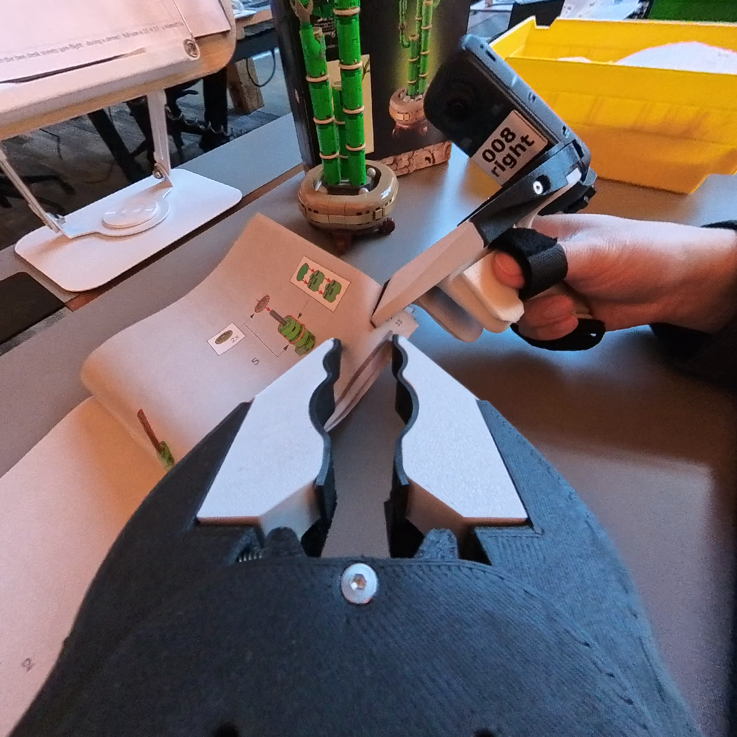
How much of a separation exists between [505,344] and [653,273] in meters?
0.10

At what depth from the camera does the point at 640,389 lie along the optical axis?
21.9cm

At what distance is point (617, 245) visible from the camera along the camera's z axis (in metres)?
0.16

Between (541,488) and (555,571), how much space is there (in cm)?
1.8

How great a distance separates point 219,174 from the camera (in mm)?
438

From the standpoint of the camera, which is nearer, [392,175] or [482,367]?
[482,367]

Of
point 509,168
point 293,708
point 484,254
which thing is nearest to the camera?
point 293,708

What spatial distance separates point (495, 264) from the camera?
157 mm

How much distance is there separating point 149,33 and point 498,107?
11.53 inches

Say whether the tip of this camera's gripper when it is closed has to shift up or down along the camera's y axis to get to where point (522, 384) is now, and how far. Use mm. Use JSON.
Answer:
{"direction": "down", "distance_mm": 26}

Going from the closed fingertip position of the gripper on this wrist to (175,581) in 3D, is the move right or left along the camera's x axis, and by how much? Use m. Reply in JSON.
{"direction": "left", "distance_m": 0.033}

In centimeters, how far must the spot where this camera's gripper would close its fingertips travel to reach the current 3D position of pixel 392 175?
23.5

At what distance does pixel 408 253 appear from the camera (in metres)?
0.32

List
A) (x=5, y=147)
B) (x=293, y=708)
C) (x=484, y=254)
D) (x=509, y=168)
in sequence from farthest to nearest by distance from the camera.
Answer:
1. (x=5, y=147)
2. (x=509, y=168)
3. (x=484, y=254)
4. (x=293, y=708)

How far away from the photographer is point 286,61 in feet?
1.02

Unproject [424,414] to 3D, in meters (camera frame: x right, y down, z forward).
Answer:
(0.016, 0.013, 0.090)

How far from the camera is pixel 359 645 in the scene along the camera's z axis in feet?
0.14

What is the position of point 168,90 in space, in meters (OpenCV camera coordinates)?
(-0.907, -1.261, 1.403)

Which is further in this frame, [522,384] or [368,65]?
[368,65]

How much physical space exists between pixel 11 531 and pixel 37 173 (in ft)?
10.40

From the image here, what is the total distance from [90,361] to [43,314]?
147mm

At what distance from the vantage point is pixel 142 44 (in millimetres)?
253

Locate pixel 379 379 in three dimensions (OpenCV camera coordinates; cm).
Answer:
(0.8, 0.8, 23.4)

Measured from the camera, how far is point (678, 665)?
13.9 cm

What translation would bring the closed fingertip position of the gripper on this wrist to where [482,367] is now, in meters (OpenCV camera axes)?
(0.088, 0.014, 0.083)

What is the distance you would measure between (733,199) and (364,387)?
0.49 metres
